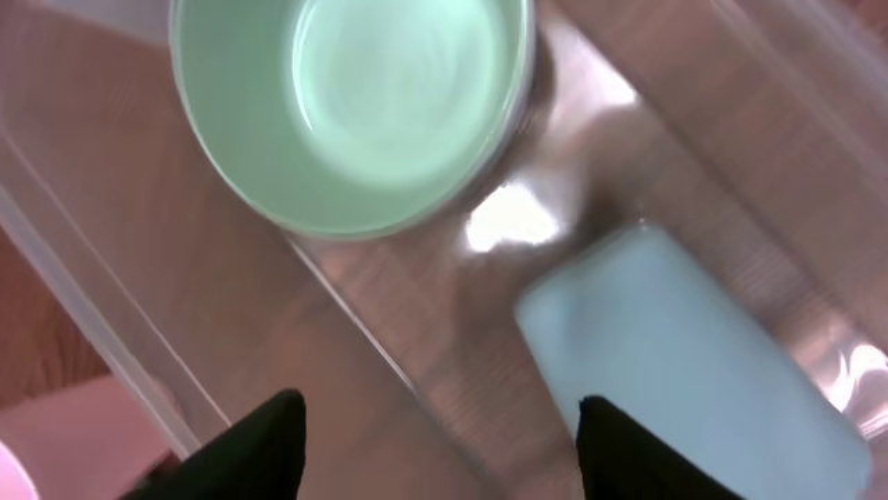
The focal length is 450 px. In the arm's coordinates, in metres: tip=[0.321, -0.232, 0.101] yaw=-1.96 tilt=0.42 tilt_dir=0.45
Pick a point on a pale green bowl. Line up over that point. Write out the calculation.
Pale green bowl: pixel (232, 35)
Going straight down, the gripper lands at: (522, 287)
Error right in the image: about -0.108 m
Error up in the image: about 0.100 m
Image right, in the arm's axes = (cos(yaw), sin(yaw)) = (cos(-1.96), sin(-1.96)) = (-0.379, -0.925)
Image up, in the arm's axes = (-sin(yaw), cos(yaw)) = (0.925, -0.379)
Move = error right * image right + error up * image up = -0.108 * (-0.379, -0.925) + 0.100 * (0.925, -0.379) = (0.133, 0.062) m
Goal = tip + move = (0.321, -0.232) + (0.133, 0.062) = (0.454, -0.170) m
Distance to move = sqrt(0.133^2 + 0.062^2) = 0.147 m
Already lined up (within 0.02 m)? 0.147 >= 0.02, so no
